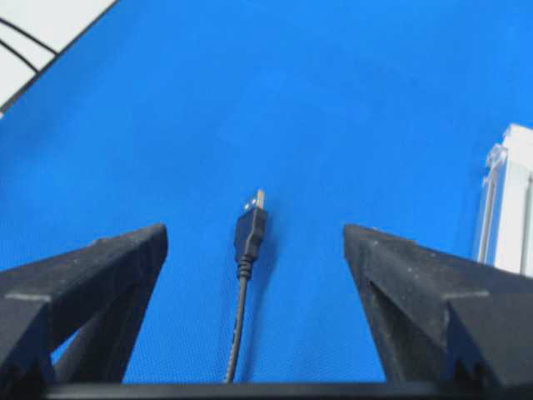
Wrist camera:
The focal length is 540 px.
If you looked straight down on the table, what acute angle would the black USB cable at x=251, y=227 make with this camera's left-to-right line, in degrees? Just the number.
84

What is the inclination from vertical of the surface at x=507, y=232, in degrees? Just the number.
89

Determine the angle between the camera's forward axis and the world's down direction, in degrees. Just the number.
37

